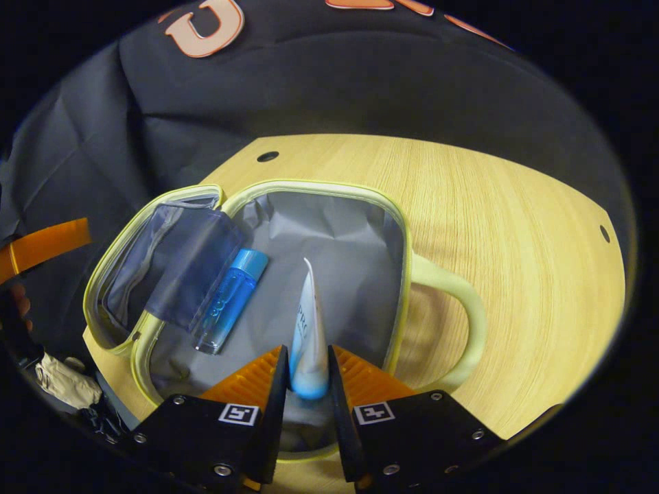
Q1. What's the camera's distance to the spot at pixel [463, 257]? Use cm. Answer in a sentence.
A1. Along the camera's viewing axis, the spot at pixel [463, 257] is 26.0 cm out.

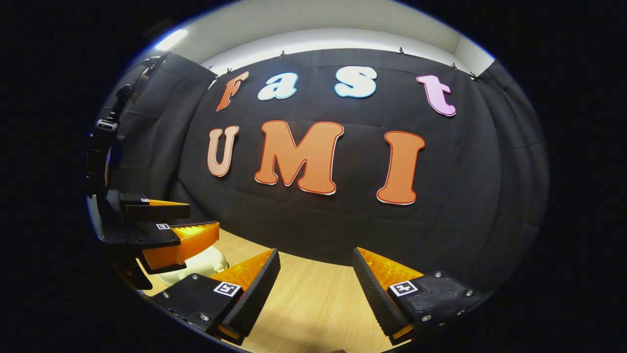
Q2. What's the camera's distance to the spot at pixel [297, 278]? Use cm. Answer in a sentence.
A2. Along the camera's viewing axis, the spot at pixel [297, 278] is 46.7 cm out.

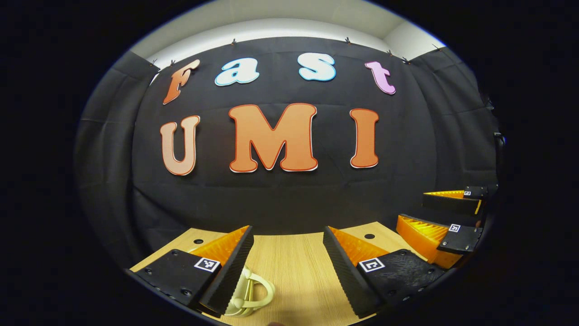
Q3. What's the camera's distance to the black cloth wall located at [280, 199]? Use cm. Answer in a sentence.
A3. Along the camera's viewing axis, the black cloth wall located at [280, 199] is 64.8 cm out.

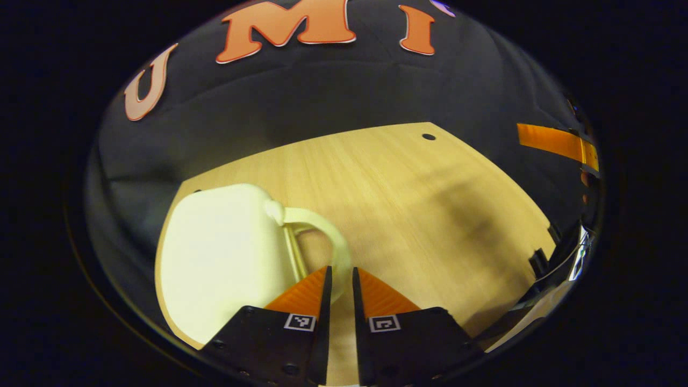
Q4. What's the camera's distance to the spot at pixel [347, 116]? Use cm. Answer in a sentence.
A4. Along the camera's viewing axis, the spot at pixel [347, 116] is 55.0 cm out.

